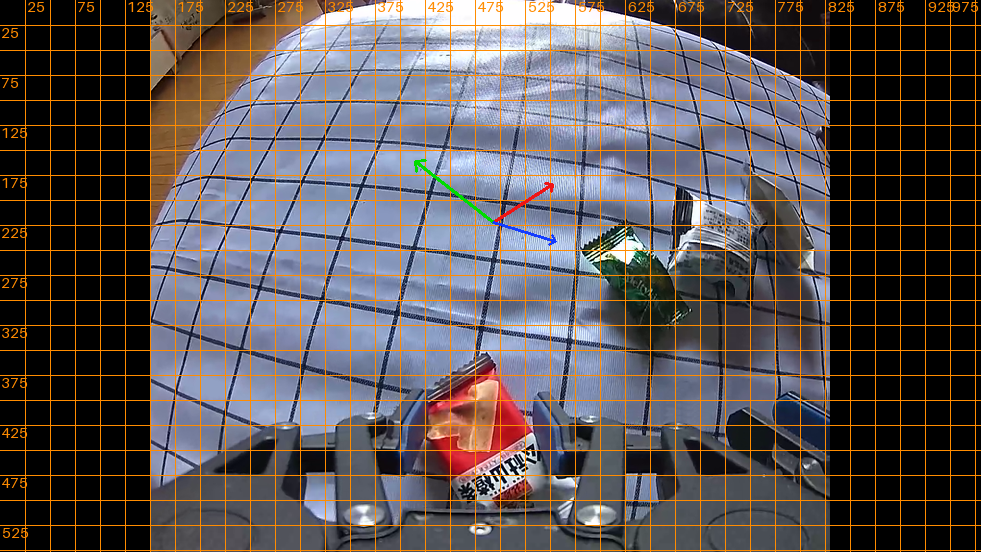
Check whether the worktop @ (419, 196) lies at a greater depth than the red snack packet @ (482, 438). Yes.
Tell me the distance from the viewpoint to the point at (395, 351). 17.9 cm.
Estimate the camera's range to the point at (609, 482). 6.7 cm.
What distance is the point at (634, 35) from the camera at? 27.7 cm.
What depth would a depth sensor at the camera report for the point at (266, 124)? 24.5 cm.
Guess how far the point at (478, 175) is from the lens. 22.0 cm.
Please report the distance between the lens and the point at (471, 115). 24.0 cm.
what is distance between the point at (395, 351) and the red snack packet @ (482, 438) 6.3 cm.
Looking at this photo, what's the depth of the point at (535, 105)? 24.3 cm.
